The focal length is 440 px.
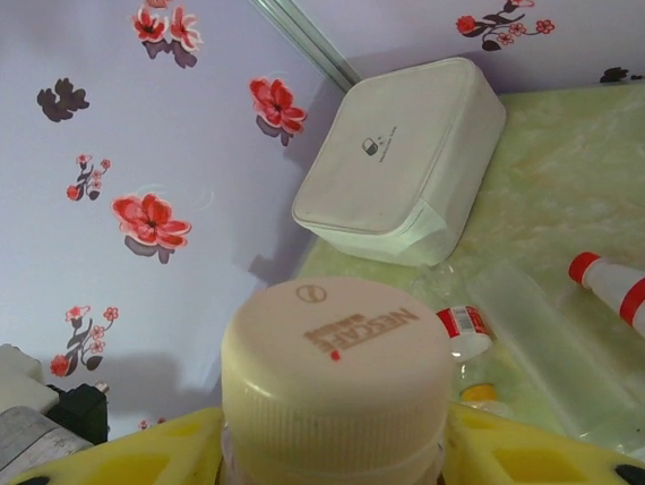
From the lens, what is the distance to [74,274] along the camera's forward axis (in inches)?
23.45

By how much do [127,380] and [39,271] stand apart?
0.21 m

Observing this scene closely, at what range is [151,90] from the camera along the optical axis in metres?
0.61

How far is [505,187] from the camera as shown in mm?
529

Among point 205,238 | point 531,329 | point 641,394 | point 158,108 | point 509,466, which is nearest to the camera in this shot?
point 509,466

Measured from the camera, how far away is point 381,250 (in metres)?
0.55

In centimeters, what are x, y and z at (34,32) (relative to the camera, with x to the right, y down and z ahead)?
(-34.3, -25.0, 52.5)

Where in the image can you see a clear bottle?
[545,342]

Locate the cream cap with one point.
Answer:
[336, 365]

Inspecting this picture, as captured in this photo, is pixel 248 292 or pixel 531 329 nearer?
pixel 531 329

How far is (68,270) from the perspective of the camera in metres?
0.59

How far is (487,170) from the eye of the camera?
1.832 feet

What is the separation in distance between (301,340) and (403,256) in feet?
1.58

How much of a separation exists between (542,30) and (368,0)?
0.747 ft

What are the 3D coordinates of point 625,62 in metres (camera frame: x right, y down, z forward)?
(0.335, -0.198, 0.486)

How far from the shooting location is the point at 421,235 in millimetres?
503

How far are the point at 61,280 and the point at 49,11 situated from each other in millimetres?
333

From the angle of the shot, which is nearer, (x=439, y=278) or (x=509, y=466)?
(x=509, y=466)

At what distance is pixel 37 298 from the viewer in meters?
0.57
